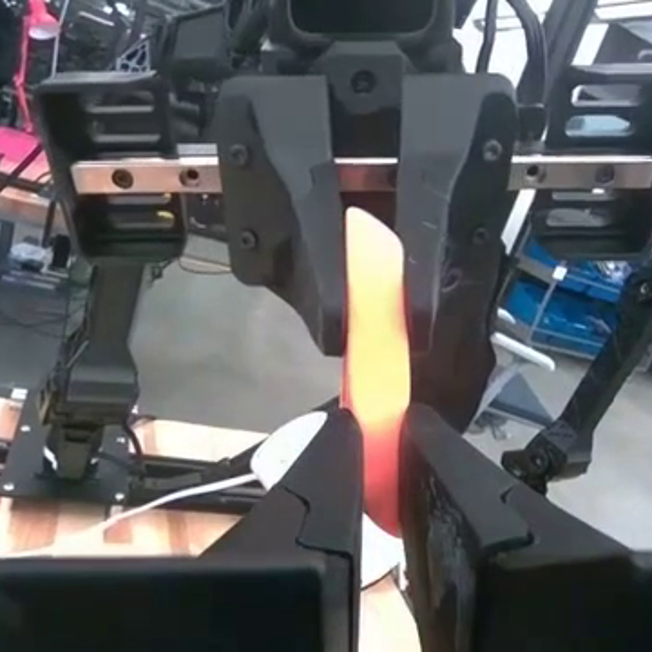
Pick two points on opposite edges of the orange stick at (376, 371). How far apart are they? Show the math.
Physical size ≈ 1.2 cm
Edges: (345, 371), (410, 373)
Size in the image = √((410 − 345)² + (373 − 371)²) = 65 px
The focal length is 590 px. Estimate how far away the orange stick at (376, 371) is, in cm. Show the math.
Distance from the camera = focal length × physical size ÷ size in the image = 590 × 1.2 ÷ 65 = 10.9 cm
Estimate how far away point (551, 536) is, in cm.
6.0
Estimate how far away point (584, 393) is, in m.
0.812
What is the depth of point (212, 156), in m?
0.177
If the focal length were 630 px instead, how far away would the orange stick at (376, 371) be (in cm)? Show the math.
Distance from the camera = focal length × physical size ÷ size in the image = 630 × 1.2 ÷ 65 = 11.6 cm
